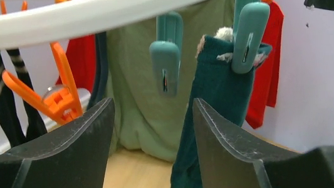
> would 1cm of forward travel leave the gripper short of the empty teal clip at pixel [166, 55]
Yes
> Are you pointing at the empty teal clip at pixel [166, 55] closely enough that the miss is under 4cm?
Yes
